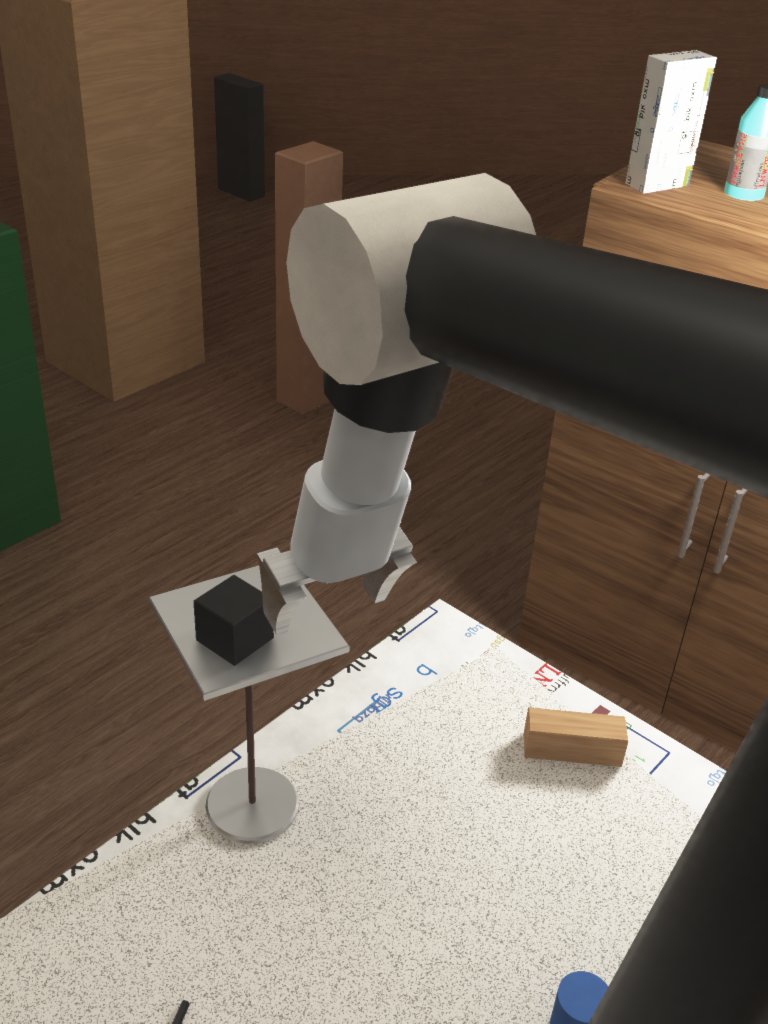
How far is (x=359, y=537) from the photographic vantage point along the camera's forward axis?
0.619 m

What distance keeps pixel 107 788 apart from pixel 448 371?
1.428 metres

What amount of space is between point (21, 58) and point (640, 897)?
7.118ft

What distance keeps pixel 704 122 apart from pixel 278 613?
405.7 cm

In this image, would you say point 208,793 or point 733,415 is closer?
point 733,415

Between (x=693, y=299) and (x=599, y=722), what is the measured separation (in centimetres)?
77.5

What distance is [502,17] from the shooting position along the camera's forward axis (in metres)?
3.861

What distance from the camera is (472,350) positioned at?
442 millimetres

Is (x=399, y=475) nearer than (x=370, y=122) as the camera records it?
Yes

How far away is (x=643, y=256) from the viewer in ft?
5.217

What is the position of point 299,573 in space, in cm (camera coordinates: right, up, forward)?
(-4.9, -3.5, 64.3)

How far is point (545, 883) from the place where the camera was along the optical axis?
3.188ft

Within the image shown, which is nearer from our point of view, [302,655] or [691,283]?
[691,283]

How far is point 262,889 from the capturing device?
952 mm

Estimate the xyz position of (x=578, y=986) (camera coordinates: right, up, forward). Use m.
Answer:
(0.147, -0.359, 0.845)

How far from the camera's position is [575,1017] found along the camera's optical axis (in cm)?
82.5

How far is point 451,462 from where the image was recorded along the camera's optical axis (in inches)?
102.20
